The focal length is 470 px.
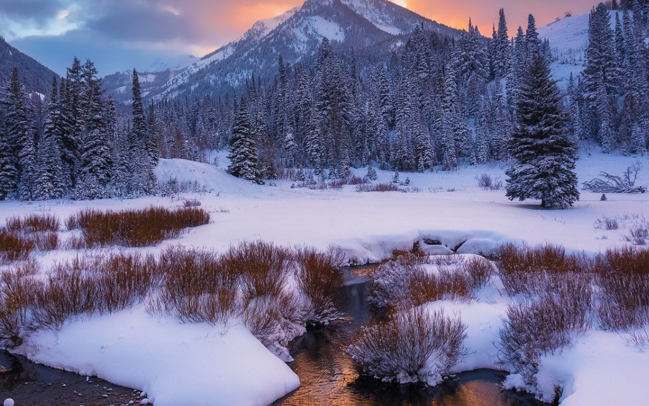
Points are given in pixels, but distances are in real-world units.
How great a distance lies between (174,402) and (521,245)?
12650 mm

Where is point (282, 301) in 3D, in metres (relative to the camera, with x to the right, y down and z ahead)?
(-0.95, 2.13, 10.71)

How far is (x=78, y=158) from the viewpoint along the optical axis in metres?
39.7

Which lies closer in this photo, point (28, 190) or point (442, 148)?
point (28, 190)

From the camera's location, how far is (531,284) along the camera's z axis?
38.0 ft

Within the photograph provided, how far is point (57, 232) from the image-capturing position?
19400 millimetres

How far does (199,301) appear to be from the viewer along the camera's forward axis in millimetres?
9530

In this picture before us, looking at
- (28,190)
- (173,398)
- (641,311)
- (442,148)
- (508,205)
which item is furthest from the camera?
(442,148)

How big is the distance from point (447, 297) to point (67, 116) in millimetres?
39328

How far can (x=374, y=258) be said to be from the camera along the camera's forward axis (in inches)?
682

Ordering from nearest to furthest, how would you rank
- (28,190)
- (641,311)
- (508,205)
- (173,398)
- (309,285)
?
(173,398)
(641,311)
(309,285)
(508,205)
(28,190)

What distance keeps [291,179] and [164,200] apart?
93.8 ft

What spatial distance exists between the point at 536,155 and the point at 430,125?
143ft

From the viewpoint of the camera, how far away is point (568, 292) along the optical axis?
1043 cm

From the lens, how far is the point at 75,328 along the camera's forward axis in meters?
9.44

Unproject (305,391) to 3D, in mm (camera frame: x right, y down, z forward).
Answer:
(-339, 3083, 8245)

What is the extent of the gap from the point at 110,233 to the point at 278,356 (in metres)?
11.2

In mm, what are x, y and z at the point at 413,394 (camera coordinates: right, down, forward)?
(1446, 3140, 8392)

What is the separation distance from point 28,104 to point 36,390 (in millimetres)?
40790

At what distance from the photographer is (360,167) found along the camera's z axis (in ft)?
232

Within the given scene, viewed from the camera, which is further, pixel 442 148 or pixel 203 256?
pixel 442 148

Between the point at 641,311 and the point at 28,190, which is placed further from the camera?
the point at 28,190

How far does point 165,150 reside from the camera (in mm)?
77212
